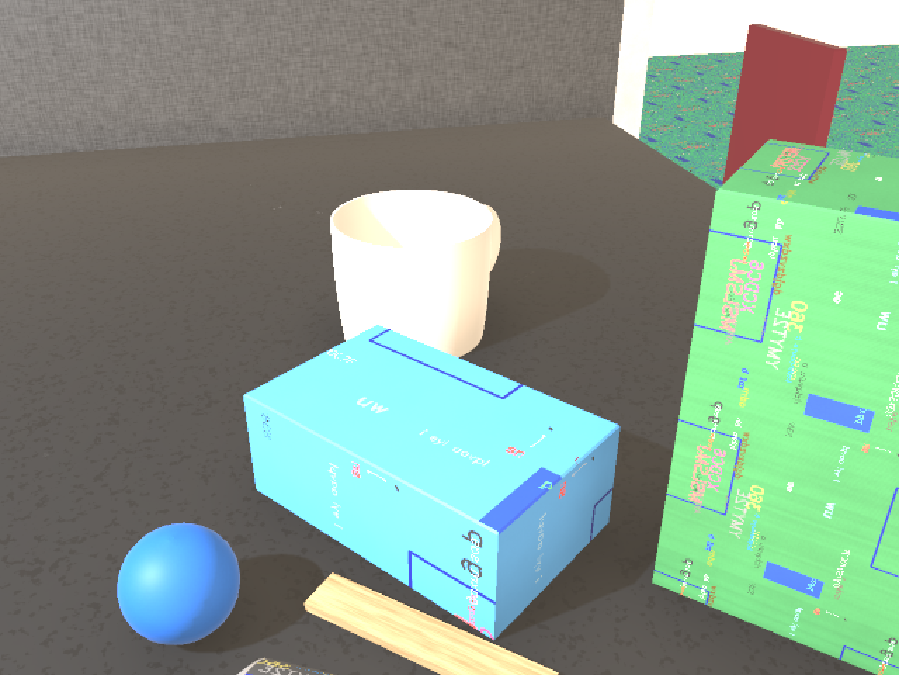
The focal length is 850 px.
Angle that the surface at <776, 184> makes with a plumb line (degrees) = 90
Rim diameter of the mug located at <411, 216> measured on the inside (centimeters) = 9
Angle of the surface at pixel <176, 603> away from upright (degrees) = 25
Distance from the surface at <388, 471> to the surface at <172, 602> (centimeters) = 9
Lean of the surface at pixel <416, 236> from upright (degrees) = 2
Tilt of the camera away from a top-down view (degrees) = 61
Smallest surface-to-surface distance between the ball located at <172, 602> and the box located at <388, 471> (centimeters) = 5
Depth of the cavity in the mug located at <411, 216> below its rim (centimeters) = 7
